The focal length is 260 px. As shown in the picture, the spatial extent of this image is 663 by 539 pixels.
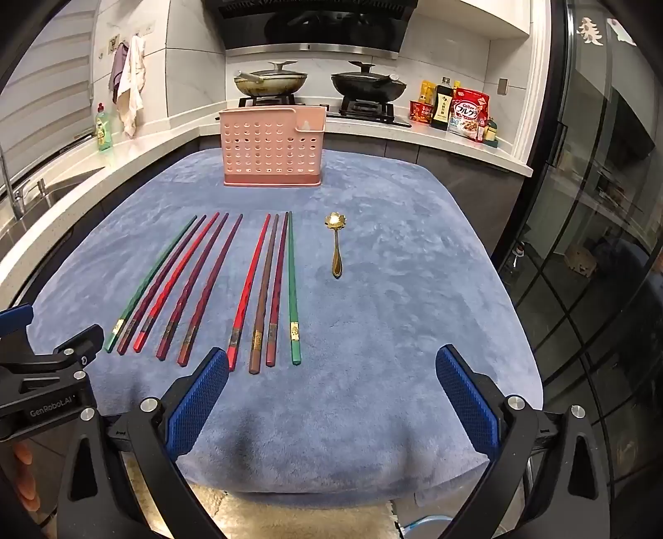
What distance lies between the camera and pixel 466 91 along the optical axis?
0.825 metres

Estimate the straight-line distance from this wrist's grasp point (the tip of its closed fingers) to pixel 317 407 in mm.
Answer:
77

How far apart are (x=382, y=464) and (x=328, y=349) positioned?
0.108m

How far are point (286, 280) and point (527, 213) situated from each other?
1.220 metres

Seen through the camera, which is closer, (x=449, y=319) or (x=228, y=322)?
(x=228, y=322)

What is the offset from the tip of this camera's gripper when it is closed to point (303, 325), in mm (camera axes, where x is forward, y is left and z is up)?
(101, 28, -6)

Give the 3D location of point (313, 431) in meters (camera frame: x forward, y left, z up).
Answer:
(0.161, 0.014, -0.110)

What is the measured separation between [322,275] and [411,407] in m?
0.163

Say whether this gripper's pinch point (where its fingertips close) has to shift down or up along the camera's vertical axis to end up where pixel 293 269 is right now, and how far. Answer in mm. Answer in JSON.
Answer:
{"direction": "up", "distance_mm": 46}

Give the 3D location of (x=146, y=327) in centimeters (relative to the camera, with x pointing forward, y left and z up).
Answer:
(19.8, 18.2, -4.8)

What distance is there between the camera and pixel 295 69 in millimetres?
1009

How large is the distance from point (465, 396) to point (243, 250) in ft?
0.920

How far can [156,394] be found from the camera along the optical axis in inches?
6.27

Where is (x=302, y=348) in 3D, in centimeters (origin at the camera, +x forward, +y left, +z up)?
(21.3, 2.6, -5.9)

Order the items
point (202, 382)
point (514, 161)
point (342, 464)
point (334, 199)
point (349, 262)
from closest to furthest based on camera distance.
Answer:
point (202, 382)
point (342, 464)
point (349, 262)
point (334, 199)
point (514, 161)

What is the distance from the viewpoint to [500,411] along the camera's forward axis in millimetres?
64

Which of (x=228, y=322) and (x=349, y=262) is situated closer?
(x=228, y=322)

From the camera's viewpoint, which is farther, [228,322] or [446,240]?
[446,240]

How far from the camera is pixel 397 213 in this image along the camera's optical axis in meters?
0.401

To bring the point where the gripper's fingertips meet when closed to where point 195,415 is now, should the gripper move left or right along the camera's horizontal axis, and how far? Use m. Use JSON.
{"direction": "left", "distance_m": 0.051}

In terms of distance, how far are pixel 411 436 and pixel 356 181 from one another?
1.478 feet

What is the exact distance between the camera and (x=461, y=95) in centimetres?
85.1

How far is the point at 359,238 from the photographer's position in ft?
1.110

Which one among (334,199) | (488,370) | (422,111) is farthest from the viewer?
(422,111)

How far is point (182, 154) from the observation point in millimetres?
672

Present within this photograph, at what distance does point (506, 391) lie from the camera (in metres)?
0.190

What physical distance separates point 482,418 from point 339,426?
0.125 metres
